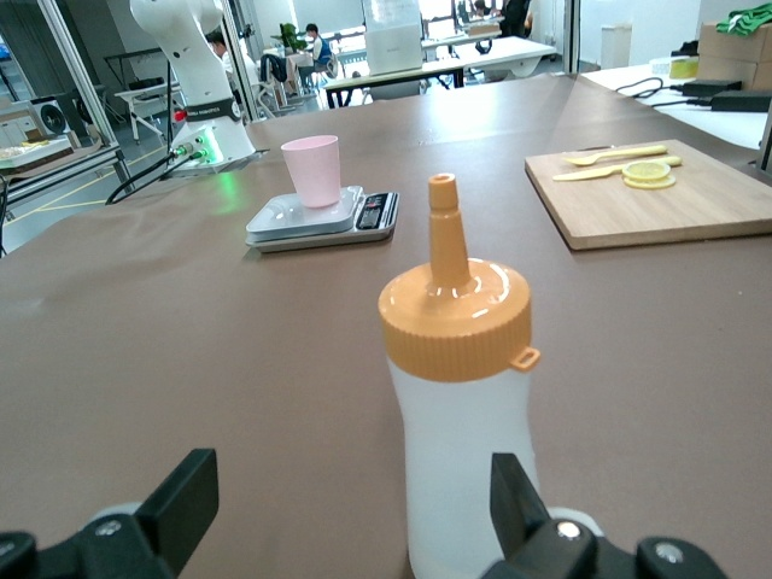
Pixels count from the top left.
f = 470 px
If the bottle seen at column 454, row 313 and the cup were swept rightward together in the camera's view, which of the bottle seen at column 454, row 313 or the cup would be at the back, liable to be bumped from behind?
The cup
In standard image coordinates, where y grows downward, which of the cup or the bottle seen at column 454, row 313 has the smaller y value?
The cup
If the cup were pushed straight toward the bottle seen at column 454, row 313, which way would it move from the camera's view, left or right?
Right
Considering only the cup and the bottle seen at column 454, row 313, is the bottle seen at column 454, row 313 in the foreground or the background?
The foreground
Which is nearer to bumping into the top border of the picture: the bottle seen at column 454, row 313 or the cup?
The cup
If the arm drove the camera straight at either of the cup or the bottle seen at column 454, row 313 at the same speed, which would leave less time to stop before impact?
The bottle
